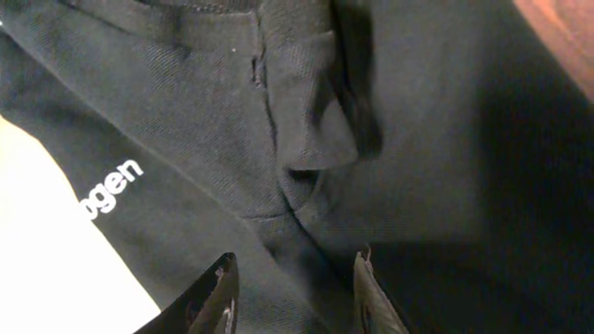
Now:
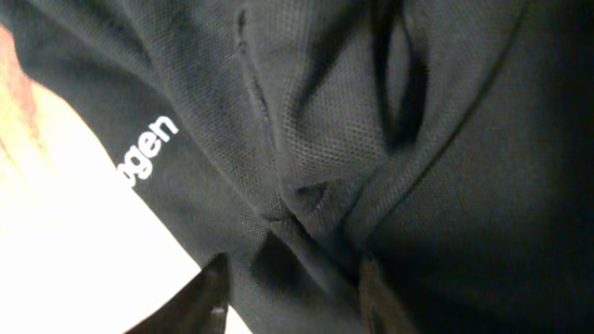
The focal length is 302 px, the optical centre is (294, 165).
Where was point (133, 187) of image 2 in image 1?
[93, 220]
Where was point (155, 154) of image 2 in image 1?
[120, 191]
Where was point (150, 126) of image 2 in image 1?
[118, 167]
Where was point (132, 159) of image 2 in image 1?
[96, 194]
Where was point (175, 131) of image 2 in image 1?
[140, 173]
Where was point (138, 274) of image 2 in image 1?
[84, 304]
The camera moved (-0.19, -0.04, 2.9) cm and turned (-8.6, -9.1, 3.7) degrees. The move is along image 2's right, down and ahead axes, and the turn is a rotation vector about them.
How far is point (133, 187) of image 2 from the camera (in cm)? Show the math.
Same point in image 1: (93, 220)
Lens distortion: small
With the camera's turn undone = (93, 220) rotated by (8.6, 9.1, -3.7) degrees = (161, 181)
Disparity in x = 161 − 133 = 28 px
Pixels from centre = 161 − 294 = -133 px
Depth = (focal length × move right − pixels from centre × move ahead) / disparity = (302 × (-0.19) − (-133) × 2.9) / 28 = (-57.38 − (-385.7)) / 28 = 328.32 / 28 = 11.7 cm
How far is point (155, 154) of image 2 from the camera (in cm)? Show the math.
Same point in image 1: (120, 191)
Lens distortion: small
With the camera's turn undone = (120, 191) rotated by (8.6, 9.1, -3.7) degrees = (180, 154)
Disparity in x = 180 − 155 = 25 px
Pixels from centre = 180 − 294 = -114 px
Depth = (focal length × move right − pixels from centre × move ahead) / disparity = (302 × (-0.19) − (-114) × 2.9) / 25 = (-57.38 − (-330.6)) / 25 = 273.22 / 25 = 10.9 cm
